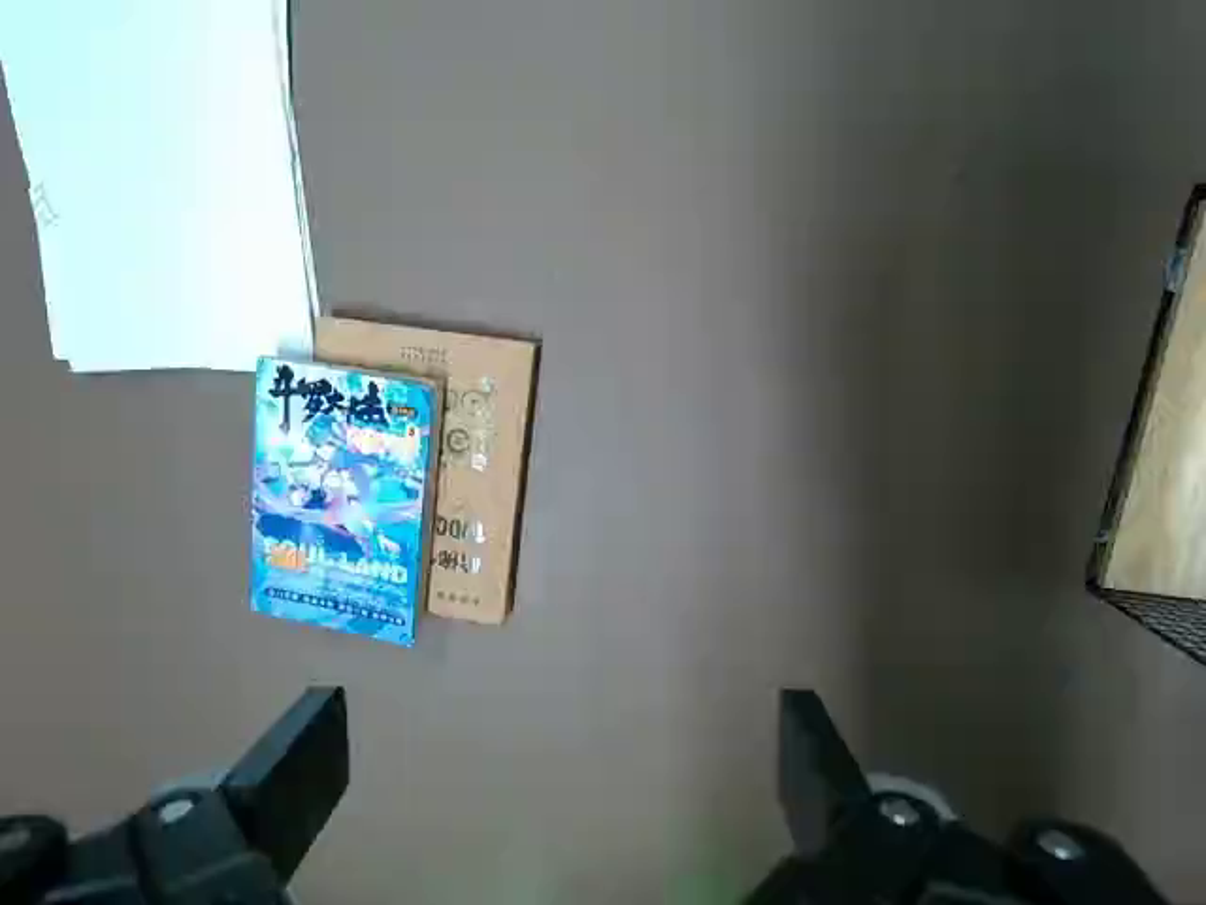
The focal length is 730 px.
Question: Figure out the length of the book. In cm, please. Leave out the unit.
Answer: 21.1

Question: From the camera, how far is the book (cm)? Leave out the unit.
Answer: 56.4

